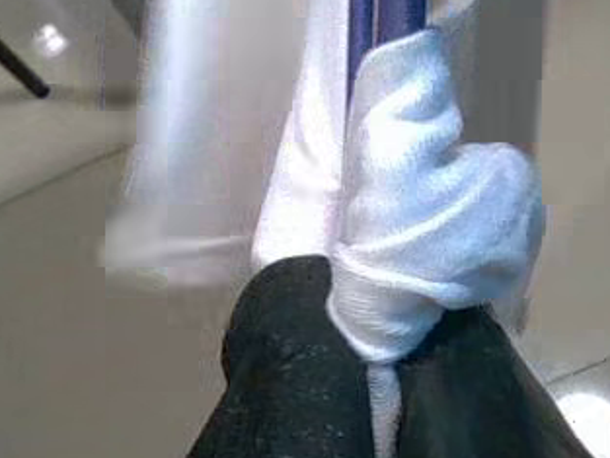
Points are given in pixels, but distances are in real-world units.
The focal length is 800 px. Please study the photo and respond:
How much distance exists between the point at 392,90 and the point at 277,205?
30 millimetres

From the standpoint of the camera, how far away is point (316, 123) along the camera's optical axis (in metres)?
0.104

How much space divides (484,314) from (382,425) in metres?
0.014

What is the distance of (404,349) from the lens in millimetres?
70

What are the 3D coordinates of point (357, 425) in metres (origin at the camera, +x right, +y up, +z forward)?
(0.004, -0.016, 0.064)

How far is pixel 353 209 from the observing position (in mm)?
73

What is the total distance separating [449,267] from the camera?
6.9cm

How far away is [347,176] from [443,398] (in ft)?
0.077

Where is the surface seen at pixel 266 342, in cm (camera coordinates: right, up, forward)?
(-0.4, -1.0, 7.1)

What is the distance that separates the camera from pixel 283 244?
9.4cm

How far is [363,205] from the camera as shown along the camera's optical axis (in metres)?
0.072

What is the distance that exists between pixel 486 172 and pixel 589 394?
2.733 ft

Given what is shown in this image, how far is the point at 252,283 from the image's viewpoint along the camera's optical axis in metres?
0.083

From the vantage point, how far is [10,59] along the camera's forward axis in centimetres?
114.7

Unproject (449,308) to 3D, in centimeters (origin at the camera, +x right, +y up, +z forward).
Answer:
(1.3, -0.7, 7.0)

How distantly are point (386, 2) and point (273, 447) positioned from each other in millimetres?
46

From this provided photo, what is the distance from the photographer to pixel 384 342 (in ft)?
0.228

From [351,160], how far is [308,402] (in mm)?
25
